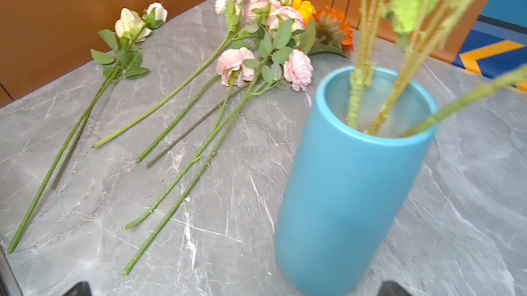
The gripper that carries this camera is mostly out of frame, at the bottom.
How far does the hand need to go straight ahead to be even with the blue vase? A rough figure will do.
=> Something like 79 mm.
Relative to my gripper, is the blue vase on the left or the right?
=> It's right for the blue vase.
